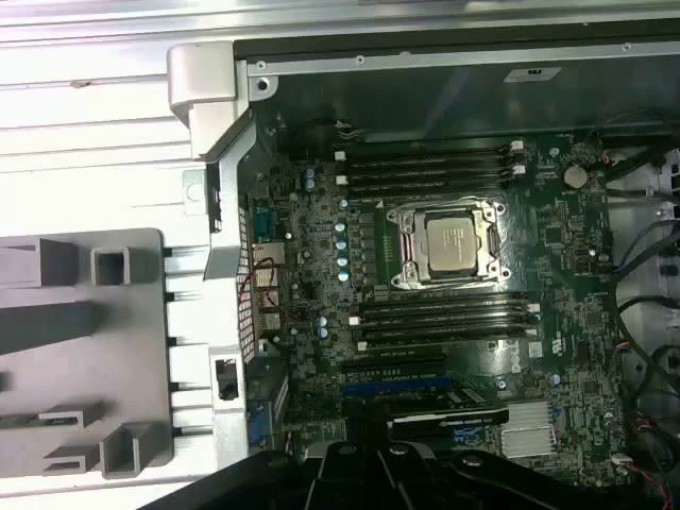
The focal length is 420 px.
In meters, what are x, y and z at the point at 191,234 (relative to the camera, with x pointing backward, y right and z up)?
(-0.374, -0.130, 0.024)

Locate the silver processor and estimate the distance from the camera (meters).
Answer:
(446,242), 0.352 meters

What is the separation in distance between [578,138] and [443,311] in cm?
19.3

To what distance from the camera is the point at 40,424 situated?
0.339m

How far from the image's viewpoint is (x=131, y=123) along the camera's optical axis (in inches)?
14.82

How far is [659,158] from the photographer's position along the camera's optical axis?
364 millimetres

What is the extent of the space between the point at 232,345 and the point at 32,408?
277 millimetres

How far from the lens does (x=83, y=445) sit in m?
0.356

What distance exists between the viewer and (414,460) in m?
0.111

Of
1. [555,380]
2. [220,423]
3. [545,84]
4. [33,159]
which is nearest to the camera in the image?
[220,423]

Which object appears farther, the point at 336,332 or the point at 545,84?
the point at 336,332

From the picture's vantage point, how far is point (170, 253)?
0.374m

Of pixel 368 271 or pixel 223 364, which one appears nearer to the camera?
pixel 223 364

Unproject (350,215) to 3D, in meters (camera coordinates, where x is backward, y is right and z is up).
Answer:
(-0.358, 0.010, 0.039)

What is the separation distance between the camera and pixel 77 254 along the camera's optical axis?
365mm

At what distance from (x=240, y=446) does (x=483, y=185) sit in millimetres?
279

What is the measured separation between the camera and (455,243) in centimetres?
35.2

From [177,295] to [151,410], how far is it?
0.101 meters
